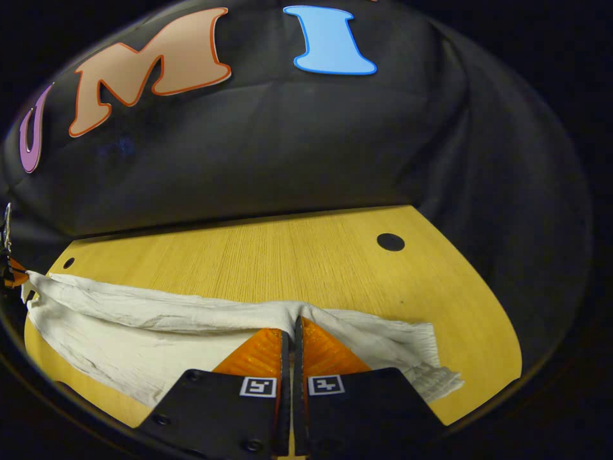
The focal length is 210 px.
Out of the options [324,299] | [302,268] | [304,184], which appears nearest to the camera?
[324,299]

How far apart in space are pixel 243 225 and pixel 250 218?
3.4 centimetres

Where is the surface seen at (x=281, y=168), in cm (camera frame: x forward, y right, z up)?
(37.4, -4.6, 13.3)

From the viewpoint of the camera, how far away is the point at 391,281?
28.3cm

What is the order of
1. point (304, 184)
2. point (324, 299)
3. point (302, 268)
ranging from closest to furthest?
point (324, 299)
point (302, 268)
point (304, 184)

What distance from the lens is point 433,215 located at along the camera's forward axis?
1.723 ft

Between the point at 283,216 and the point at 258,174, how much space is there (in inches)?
4.94

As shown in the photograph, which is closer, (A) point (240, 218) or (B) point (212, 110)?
(B) point (212, 110)

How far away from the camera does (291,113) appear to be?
12.50 inches

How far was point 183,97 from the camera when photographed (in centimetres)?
25.0

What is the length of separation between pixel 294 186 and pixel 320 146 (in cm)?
10.5

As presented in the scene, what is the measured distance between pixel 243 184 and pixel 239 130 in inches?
4.87

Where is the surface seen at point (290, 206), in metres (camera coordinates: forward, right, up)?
(0.431, -0.034, 0.057)

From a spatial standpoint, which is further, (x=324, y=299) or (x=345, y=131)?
(x=345, y=131)

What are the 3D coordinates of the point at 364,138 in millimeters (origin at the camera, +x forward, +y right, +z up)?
(364, 119, 205)

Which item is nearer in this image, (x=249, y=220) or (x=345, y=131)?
(x=345, y=131)

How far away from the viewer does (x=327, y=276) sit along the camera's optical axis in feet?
0.982

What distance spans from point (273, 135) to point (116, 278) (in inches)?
17.81

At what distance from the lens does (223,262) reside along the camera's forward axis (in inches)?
12.96

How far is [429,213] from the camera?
51.7 cm

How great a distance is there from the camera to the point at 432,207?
0.508 meters

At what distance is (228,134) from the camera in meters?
0.318

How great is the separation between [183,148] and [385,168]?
0.419 meters
